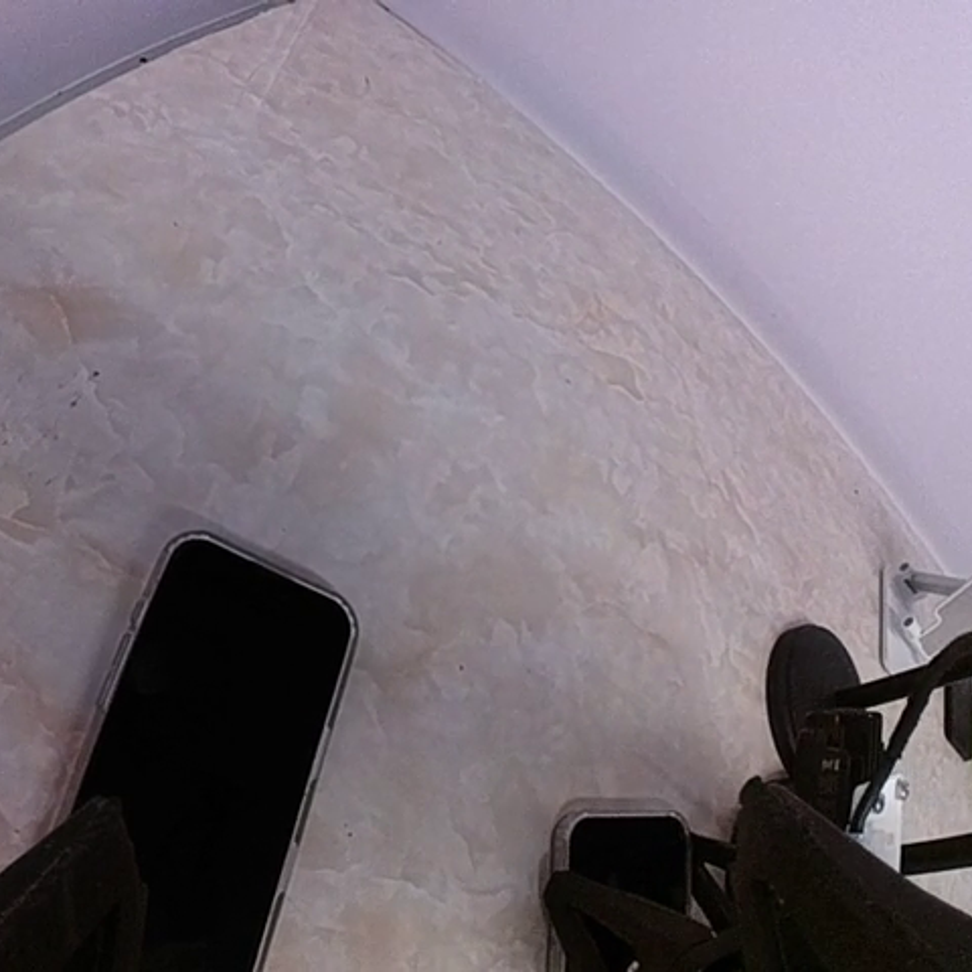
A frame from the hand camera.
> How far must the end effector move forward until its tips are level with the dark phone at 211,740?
9.2 cm
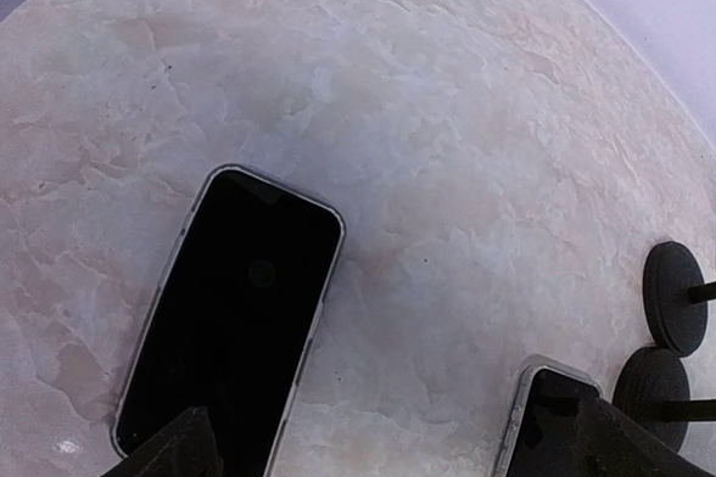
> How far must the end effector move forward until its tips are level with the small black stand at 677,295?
19.8 cm
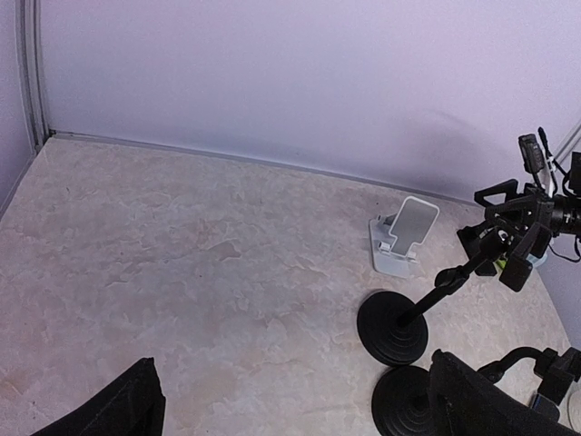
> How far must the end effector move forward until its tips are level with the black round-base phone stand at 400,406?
12.9 cm
